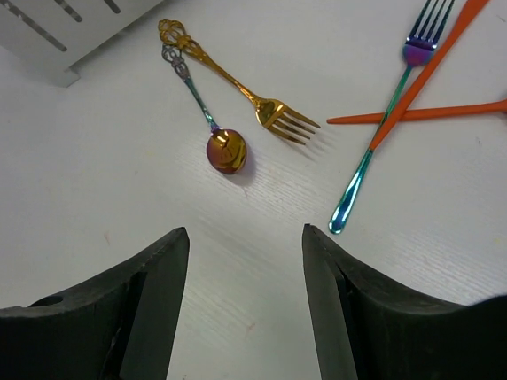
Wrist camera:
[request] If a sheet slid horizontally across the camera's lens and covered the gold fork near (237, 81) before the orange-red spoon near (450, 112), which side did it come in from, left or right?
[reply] left
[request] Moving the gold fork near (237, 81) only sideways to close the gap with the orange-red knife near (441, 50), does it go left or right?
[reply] right
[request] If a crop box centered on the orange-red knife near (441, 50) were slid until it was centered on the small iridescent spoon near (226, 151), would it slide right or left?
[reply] left
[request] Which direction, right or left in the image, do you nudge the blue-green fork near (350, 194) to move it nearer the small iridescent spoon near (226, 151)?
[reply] left
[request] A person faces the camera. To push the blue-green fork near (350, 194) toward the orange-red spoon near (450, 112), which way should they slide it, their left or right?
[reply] left
